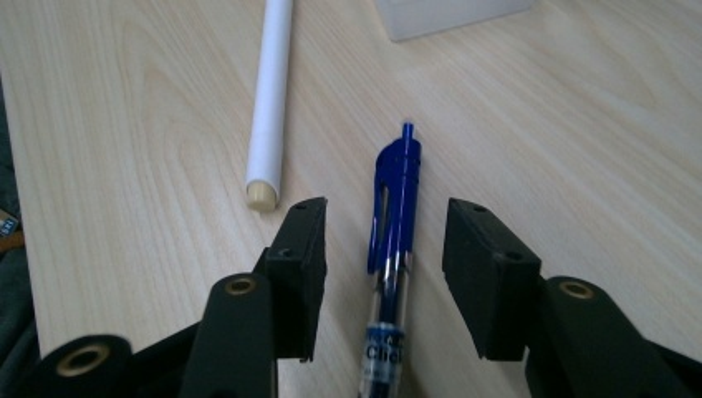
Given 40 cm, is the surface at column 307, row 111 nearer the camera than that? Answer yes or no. Yes
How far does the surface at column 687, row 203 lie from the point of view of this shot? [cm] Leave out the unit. 12.1
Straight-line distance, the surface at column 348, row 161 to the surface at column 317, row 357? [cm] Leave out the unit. 7.1
